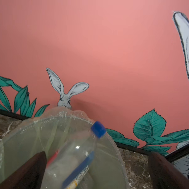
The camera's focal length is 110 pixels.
From this vantage point, how far off is the spot at pixel (16, 9)? Use mm.
=> 300 millimetres
Distance of the spot at pixel (78, 109) from the lens? Use mm.
=> 498 millimetres
Distance of the spot at pixel (150, 173) from the lens? Use mm.
=> 85 millimetres
please estimate depth for the spot at pixel (158, 80)
Use mm.
=> 370 millimetres
Along the viewing direction, how far away is the spot at pixel (10, 64)? Use mm.
=> 399 millimetres
